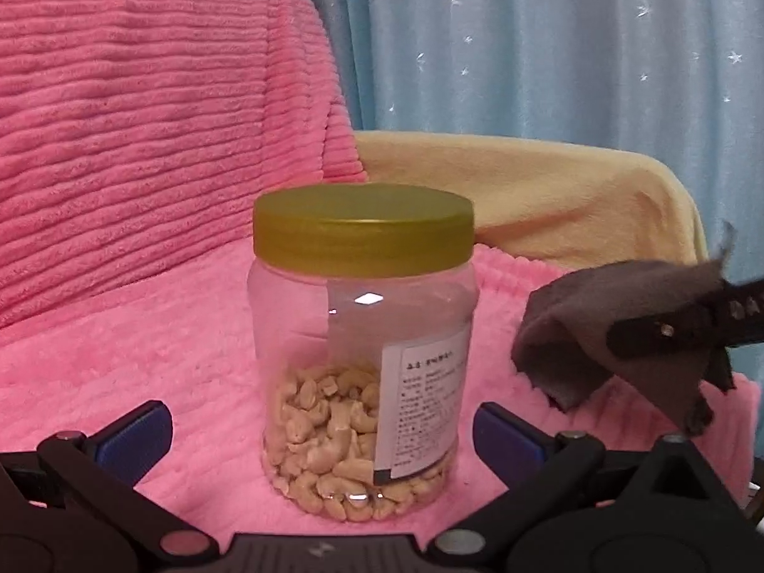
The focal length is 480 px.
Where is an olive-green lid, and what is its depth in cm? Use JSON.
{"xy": [332, 228], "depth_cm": 16.9}
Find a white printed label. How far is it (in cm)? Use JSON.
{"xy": [423, 373], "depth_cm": 19.2}
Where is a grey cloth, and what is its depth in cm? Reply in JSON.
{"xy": [562, 351], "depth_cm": 28.2}
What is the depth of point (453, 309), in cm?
18.8
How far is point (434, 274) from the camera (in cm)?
18.0
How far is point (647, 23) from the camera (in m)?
0.493
